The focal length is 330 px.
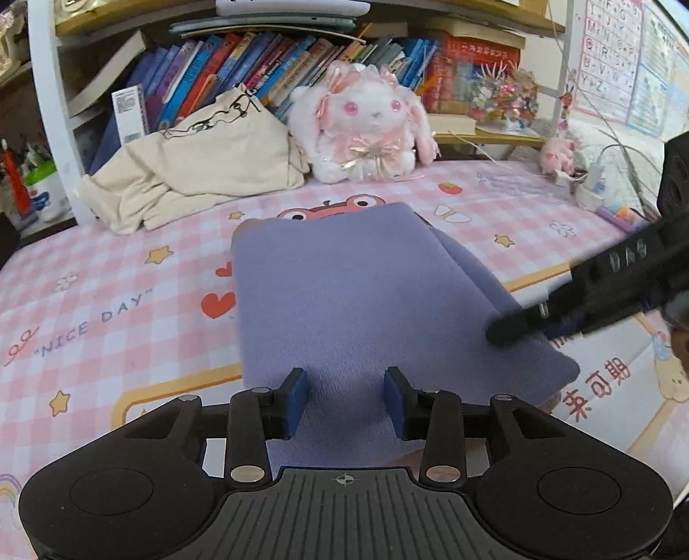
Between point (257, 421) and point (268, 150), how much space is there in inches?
16.87

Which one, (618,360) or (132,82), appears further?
(132,82)

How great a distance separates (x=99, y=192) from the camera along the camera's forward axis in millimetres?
367

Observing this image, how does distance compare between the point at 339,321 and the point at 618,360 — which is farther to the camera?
the point at 618,360

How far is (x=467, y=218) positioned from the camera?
40.2 cm

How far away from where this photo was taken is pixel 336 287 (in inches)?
8.18

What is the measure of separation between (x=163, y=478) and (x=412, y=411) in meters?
0.074

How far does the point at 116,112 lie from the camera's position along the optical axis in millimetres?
357

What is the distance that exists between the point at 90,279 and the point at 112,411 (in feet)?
0.650

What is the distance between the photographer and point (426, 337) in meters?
0.179

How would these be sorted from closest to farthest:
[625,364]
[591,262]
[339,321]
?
[591,262]
[339,321]
[625,364]

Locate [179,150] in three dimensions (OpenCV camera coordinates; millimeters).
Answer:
(-234, -188, 412)

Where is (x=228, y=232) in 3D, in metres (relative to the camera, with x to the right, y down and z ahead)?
(-0.136, -0.057, 0.373)

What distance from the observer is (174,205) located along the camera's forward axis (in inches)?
15.82

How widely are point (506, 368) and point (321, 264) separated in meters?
0.134

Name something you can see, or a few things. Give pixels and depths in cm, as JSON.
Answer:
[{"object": "fluffy white-and-pink plush rabbit", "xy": [368, 126], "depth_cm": 41.6}, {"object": "folded lavender cloth", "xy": [346, 291], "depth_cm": 20.5}]

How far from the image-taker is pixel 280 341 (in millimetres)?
177

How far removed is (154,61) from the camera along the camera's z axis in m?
0.387
